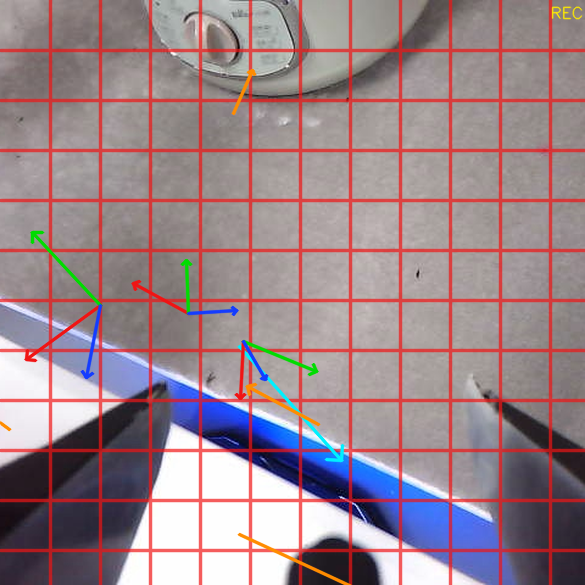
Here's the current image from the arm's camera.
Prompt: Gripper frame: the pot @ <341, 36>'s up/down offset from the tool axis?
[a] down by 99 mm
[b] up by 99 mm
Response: b

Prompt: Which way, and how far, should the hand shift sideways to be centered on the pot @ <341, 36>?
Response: right by 12 mm

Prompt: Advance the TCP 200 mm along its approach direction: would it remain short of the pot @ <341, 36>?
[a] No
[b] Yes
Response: b

